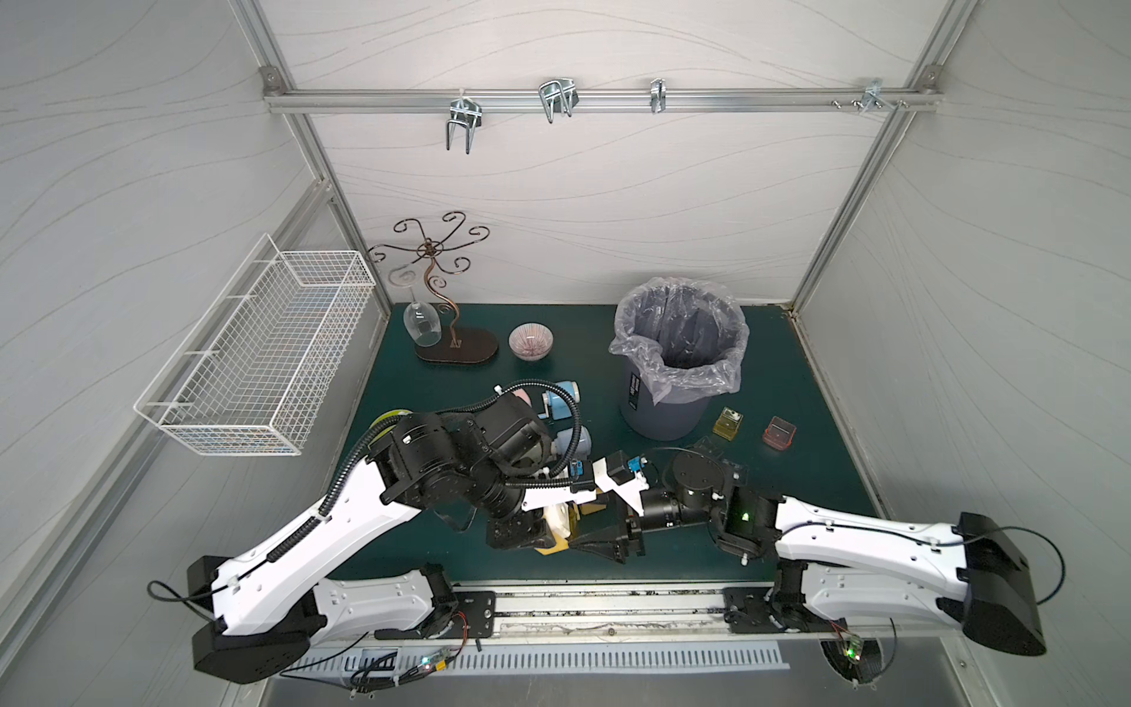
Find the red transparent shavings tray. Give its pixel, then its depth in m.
(779, 434), 0.975 m
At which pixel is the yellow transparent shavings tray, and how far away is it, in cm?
(728, 423), 99.5 cm
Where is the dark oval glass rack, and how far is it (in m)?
(477, 346), 1.133 m
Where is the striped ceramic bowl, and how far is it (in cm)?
(530, 341), 113.5 cm
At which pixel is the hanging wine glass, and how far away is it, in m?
(422, 323), 0.914 m
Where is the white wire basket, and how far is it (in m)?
(254, 374), 0.698 m
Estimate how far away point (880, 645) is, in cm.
72.2
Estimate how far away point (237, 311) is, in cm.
67.6
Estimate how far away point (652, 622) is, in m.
0.744
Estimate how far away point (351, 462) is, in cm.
40.3
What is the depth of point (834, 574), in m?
0.614
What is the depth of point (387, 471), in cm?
40.3
